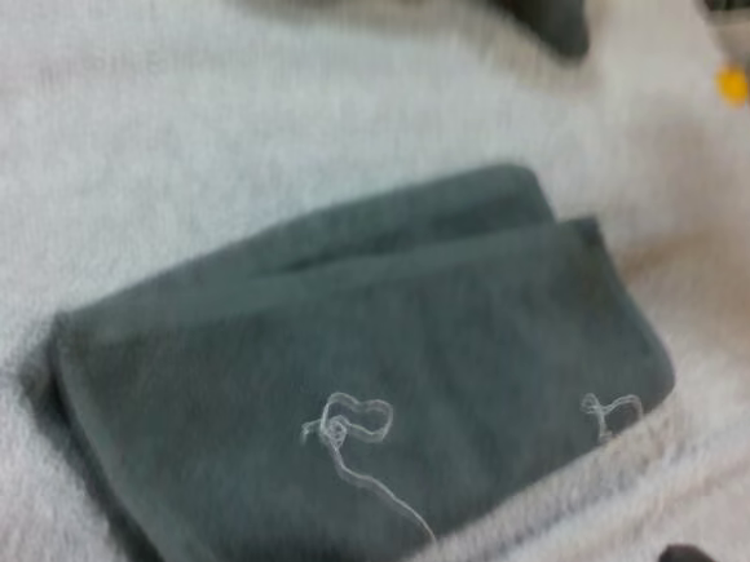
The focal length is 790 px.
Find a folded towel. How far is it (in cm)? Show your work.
Pixel: (364, 375)
Endpoints: (299, 219), (431, 536)
Size in the image = √((431 − 299)² + (536 − 219)²) = 343 px
Real size ≈ 14.4 cm
Distance from the camera = focal length × real size ÷ size in the image = 790 × 14.4 ÷ 343 = 33.2 cm
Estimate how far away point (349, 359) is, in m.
0.32
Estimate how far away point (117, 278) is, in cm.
28.8
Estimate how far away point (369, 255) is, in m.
0.36
